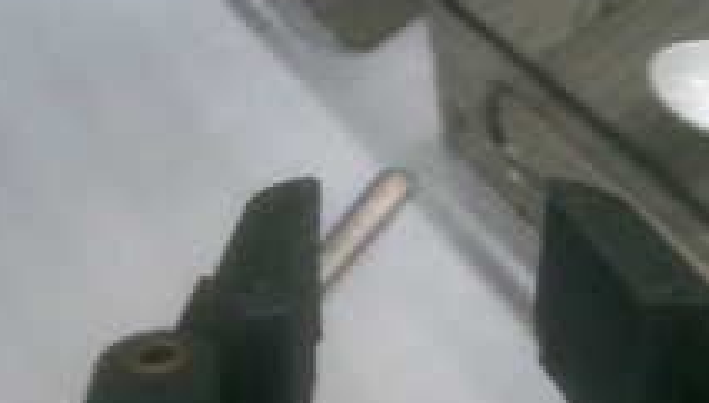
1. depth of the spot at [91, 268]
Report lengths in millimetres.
Depth: 253 mm.
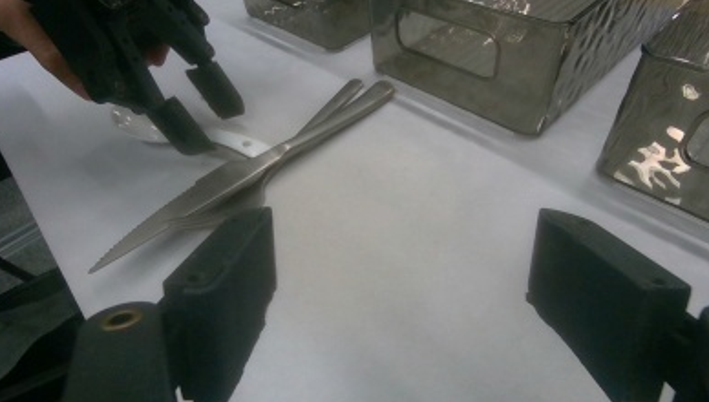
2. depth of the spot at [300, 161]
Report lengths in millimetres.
Depth: 269 mm.
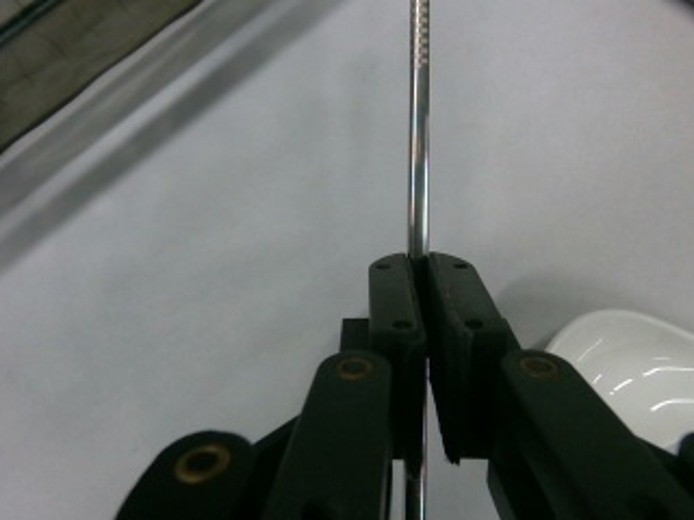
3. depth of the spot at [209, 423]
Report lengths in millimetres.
Depth: 131 mm.
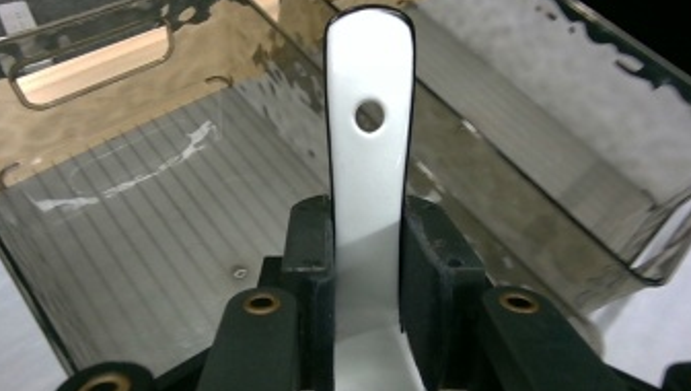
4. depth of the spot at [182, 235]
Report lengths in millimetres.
Depth: 238 mm.
